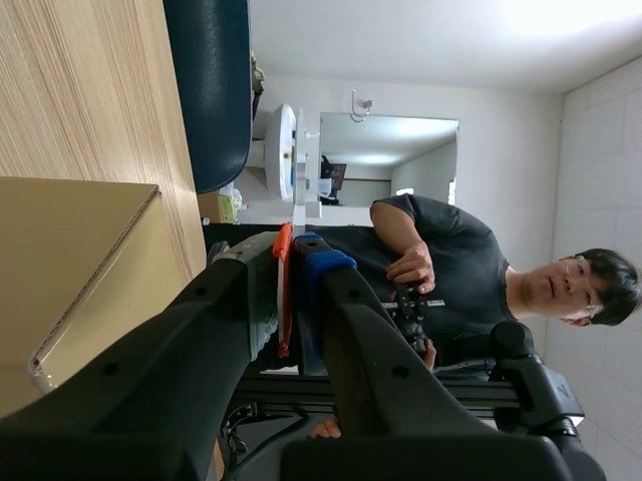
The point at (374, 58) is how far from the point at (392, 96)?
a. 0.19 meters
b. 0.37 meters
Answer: b. 0.37 meters
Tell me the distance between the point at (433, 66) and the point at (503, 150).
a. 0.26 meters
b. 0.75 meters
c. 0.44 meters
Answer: b. 0.75 meters
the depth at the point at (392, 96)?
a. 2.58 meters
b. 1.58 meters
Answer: a. 2.58 meters
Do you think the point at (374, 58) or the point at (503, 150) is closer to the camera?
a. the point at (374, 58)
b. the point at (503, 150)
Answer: a. the point at (374, 58)
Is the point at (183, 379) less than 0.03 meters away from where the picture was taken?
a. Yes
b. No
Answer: b. No
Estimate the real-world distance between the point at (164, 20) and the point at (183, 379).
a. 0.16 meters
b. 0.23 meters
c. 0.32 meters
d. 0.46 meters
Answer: d. 0.46 meters
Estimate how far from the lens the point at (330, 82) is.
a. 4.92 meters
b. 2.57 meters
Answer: b. 2.57 meters
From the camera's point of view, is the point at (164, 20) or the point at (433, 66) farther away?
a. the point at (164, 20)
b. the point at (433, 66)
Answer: b. the point at (433, 66)
